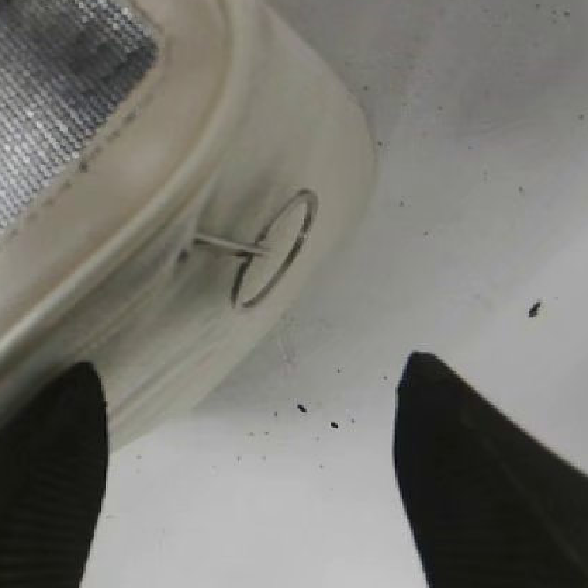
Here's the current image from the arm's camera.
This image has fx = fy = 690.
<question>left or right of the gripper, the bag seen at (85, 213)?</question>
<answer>left</answer>
